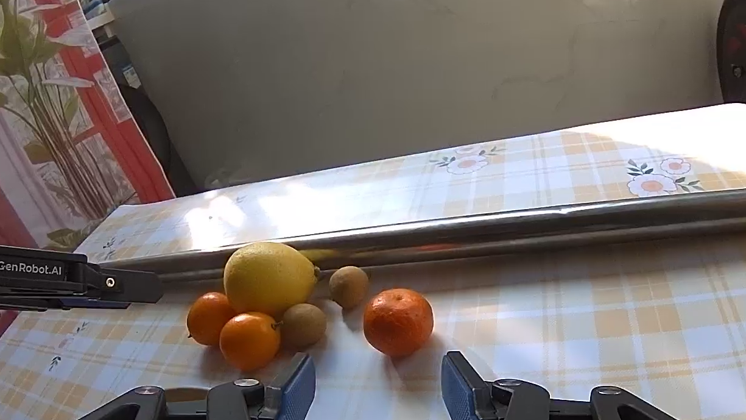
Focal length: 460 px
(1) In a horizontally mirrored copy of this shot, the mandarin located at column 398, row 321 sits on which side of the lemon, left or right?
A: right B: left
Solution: B
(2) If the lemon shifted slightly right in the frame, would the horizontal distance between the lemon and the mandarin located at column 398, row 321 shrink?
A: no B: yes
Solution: B
